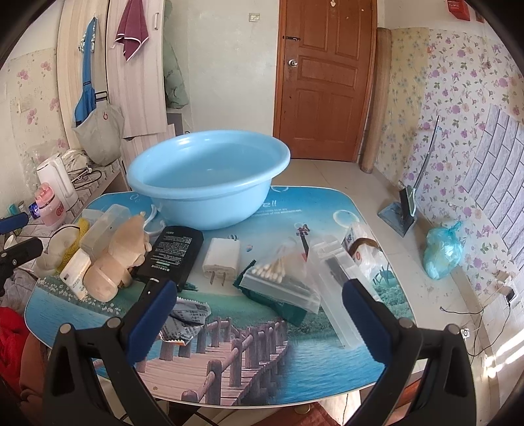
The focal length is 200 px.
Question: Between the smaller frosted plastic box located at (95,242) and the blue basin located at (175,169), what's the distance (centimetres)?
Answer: Approximately 21.7 centimetres.

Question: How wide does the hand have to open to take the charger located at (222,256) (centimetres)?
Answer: 3.9 centimetres wide.

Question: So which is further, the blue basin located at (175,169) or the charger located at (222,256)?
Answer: The blue basin is the more distant one.

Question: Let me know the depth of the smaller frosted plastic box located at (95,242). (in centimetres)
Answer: It's about 18.0 centimetres away.

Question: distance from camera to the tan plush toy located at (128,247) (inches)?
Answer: 7.5 inches, roughly.

